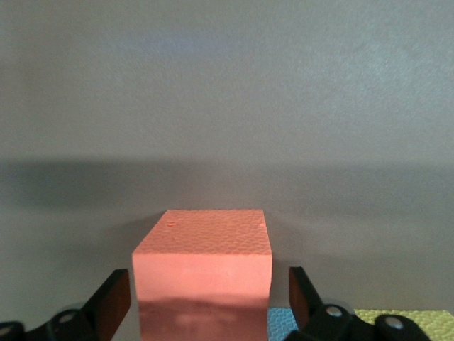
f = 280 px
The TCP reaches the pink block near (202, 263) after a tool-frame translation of zero millimetres to the left, twenty-eight millimetres up and forty-nine millimetres back.
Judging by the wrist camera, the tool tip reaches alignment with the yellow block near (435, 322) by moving down.
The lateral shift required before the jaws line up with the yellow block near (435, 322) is one hundred forty-two millimetres to the right.
